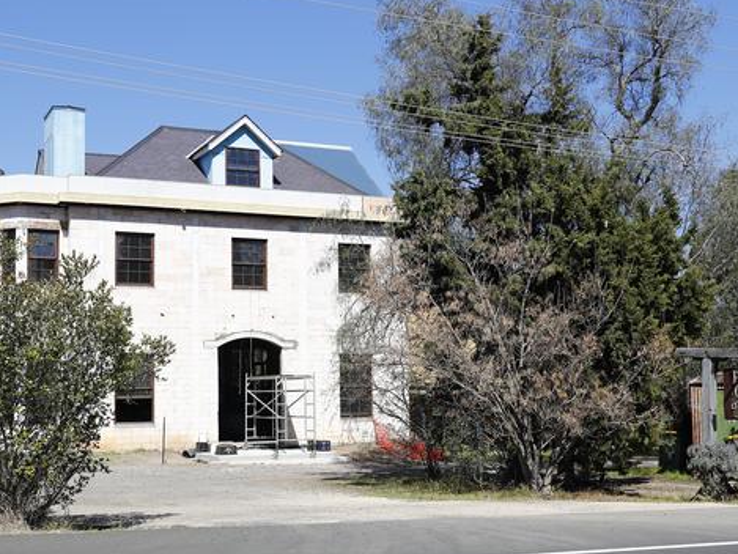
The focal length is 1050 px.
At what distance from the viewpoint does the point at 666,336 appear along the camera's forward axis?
2155 cm

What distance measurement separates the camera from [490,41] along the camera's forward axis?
78.9 feet

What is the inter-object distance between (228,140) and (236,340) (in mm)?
6553

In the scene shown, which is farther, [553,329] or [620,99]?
[620,99]

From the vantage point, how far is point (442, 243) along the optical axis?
22.5 metres

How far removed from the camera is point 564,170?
2263 cm

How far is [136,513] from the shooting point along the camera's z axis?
17933mm

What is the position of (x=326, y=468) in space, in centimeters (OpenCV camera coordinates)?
(-119, 534, 2937)

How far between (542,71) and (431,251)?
7.46 meters

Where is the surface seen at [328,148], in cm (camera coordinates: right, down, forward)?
(-167, -523, 4291)

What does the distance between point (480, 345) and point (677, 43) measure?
13.8 meters

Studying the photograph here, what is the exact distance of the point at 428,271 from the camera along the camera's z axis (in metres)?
22.6

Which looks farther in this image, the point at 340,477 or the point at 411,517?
the point at 340,477

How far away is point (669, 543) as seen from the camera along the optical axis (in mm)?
12775

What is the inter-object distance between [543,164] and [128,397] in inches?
535

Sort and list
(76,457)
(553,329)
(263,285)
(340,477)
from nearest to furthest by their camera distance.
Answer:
(76,457), (553,329), (340,477), (263,285)

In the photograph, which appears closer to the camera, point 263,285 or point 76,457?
point 76,457

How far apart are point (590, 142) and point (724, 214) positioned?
185 inches

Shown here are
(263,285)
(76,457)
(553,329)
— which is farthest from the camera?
(263,285)

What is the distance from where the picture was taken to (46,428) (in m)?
14.0

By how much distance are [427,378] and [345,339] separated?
8.04 m

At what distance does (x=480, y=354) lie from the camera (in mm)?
21656

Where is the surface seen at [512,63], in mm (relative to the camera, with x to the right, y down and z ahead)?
(3664, -5462, 27099)
